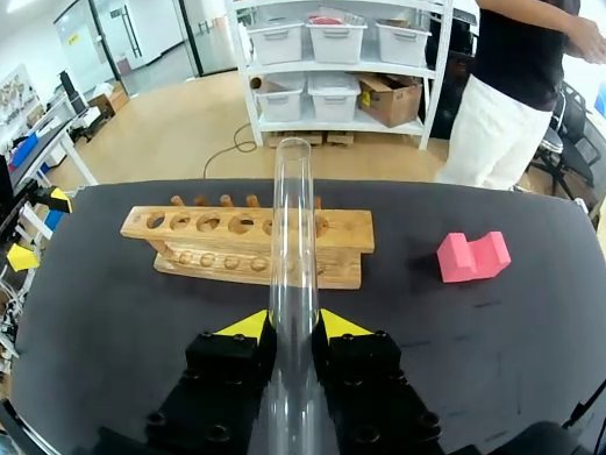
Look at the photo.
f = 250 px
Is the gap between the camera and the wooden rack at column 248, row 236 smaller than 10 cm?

nope

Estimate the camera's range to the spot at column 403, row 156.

147.0 cm

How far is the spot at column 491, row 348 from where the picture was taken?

18.4 cm

